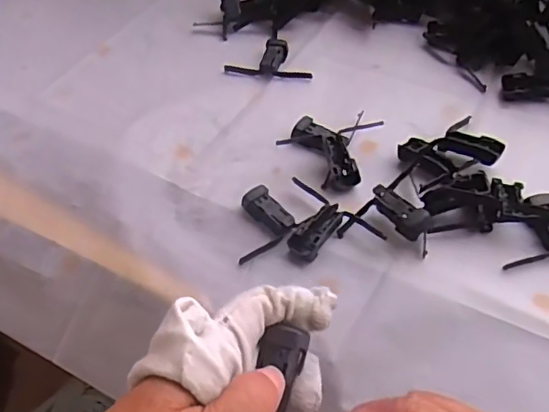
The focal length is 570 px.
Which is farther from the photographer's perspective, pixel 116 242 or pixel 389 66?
pixel 389 66

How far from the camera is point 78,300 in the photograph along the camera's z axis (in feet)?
1.34

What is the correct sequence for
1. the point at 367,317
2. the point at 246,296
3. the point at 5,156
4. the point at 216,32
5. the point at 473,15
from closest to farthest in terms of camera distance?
the point at 246,296
the point at 367,317
the point at 5,156
the point at 473,15
the point at 216,32

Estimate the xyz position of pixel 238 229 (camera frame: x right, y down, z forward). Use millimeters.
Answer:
(-26, 17, 420)

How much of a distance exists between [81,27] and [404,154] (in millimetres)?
358

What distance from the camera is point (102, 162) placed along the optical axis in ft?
1.47

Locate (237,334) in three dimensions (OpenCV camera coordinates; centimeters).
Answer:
(-1.6, 5.7, 25.5)

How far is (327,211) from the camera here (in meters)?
0.41

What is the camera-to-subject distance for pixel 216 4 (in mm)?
594

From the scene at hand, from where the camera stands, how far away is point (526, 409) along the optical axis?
12.86 inches

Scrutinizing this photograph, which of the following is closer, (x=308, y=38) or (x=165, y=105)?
(x=165, y=105)

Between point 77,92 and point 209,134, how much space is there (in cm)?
13.6

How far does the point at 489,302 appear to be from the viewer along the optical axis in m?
0.37

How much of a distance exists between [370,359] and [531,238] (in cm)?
15.1

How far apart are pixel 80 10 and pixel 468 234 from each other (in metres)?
0.46

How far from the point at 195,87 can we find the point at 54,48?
16.3 cm

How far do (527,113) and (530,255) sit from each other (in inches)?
5.89

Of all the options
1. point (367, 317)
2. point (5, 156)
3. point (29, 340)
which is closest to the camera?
point (367, 317)

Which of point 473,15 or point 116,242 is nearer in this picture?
point 116,242

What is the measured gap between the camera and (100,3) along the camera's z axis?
2.002ft

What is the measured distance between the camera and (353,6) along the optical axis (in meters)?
0.59

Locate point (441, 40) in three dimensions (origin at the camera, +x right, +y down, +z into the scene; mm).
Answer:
(158, -156, 536)

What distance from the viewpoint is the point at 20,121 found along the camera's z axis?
494 mm
